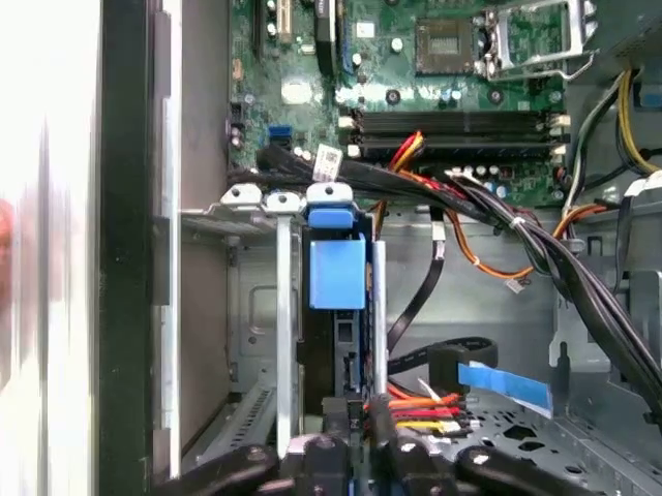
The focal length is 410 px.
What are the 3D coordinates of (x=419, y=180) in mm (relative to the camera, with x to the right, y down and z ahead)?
(56, -44, 252)

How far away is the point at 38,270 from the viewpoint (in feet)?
1.05

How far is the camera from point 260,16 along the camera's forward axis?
0.30 m

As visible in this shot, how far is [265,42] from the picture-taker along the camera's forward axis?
30.0 centimetres

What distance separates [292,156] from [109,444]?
0.542 feet

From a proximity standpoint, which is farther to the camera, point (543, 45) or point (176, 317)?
point (543, 45)

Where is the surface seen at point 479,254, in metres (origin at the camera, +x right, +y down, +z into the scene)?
(0.114, 0.002, 0.309)

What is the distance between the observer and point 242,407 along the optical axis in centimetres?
26.1

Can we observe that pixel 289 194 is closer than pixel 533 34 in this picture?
Yes

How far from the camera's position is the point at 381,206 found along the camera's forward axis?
0.25 meters

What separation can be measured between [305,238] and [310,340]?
0.132 feet

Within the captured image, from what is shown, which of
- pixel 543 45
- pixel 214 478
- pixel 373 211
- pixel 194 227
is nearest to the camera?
pixel 214 478

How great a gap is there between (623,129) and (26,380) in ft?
1.56

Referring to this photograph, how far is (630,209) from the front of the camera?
221 millimetres

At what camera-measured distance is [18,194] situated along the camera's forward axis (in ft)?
1.06

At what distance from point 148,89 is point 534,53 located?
0.899 ft

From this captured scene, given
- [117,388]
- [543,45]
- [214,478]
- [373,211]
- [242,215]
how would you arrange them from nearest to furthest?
[214,478] → [117,388] → [242,215] → [373,211] → [543,45]

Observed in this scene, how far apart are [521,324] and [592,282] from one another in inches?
4.18

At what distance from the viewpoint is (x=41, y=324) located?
32.1 cm

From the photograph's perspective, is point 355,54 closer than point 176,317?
No

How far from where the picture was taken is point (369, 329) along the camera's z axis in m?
0.17

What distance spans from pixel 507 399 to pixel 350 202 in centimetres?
23.4

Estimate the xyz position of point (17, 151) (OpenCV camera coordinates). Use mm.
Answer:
(-249, -81, 323)
